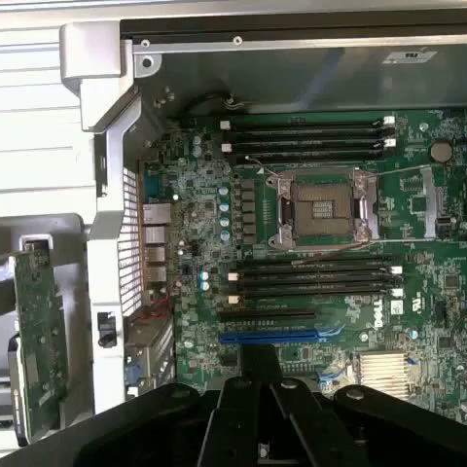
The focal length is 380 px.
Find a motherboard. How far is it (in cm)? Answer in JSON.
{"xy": [313, 235], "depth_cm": 35.6}
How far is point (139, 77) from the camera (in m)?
0.210
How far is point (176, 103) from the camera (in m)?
0.319
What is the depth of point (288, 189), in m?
0.354
